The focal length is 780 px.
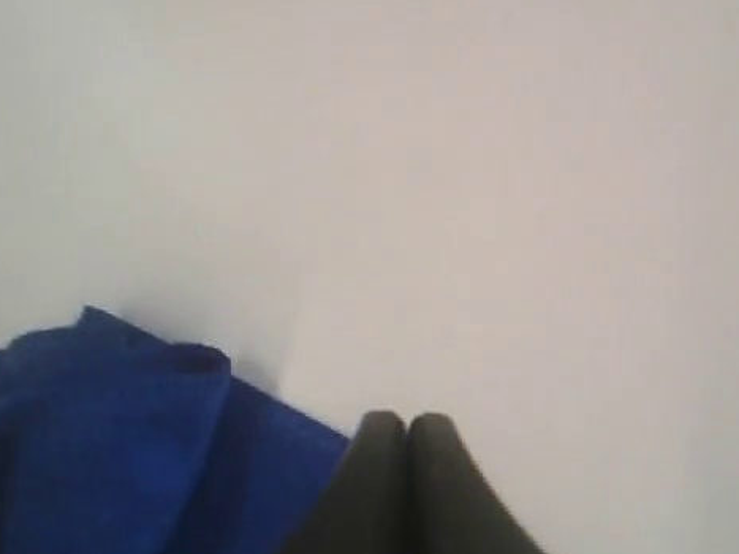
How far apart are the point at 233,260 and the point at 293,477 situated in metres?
0.072

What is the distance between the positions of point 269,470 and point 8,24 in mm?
213

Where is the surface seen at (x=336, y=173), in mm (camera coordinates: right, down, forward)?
(-10, -33, 245)

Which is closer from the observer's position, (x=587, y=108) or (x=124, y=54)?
(x=587, y=108)

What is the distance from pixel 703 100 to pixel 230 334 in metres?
0.153

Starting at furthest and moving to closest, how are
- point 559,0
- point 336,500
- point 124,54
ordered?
point 124,54, point 559,0, point 336,500

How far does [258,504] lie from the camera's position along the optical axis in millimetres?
215

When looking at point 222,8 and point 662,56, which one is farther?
point 222,8

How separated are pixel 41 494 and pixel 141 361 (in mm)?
44

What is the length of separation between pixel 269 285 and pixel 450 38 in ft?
0.316

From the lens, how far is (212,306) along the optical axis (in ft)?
0.807

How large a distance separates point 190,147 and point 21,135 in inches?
2.86

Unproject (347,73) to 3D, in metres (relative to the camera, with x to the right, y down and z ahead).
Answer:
(-0.007, -0.066, 0.254)

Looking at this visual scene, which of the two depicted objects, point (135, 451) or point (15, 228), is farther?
point (15, 228)

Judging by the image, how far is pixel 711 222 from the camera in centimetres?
20.3

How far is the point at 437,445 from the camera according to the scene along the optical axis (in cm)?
10.3

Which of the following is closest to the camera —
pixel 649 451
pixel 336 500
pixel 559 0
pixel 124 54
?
pixel 336 500

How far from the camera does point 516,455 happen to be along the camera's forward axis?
0.666 feet

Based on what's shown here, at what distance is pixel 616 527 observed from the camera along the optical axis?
0.190 m

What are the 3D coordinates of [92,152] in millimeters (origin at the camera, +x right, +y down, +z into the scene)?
(-97, -44, 280)

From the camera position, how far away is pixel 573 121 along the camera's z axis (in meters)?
0.224

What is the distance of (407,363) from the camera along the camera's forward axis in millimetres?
220

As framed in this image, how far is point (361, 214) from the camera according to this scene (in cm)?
23.8
